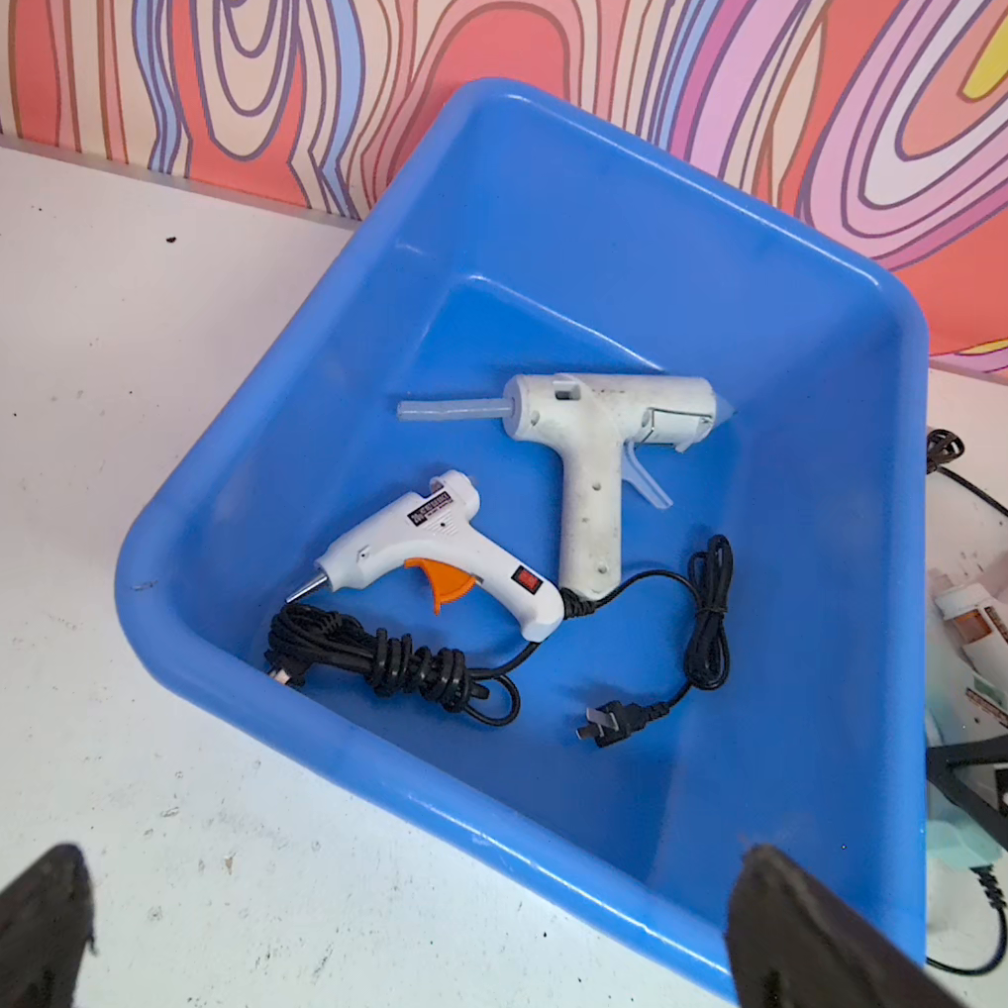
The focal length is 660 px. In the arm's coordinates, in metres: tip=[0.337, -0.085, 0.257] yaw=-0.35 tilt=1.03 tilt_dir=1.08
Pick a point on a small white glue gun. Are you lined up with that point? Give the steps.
Small white glue gun: at (420, 532)
Where the gripper would land, going straight down: (292, 918)
Gap right in the image ≈ 0.055 m
Gap up in the image ≈ 0.174 m
Image right, in the arm's axes = (cos(yaw), sin(yaw)) = (cos(-0.35), sin(-0.35)) = (0.939, -0.343)
Image up, in the arm's axes = (-sin(yaw), cos(yaw)) = (0.343, 0.939)
Move = gap right × image right + gap up × image up = 0.055 × (0.939, -0.343) + 0.174 × (0.343, 0.939) = (0.111, 0.145) m
Goal = tip + move = (0.337, -0.085) + (0.111, 0.145) = (0.448, 0.060) m
Distance to move = √(0.111² + 0.145²) = 0.183 m
Lined up (within 0.02 m)? 0.183 ≥ 0.02, so no
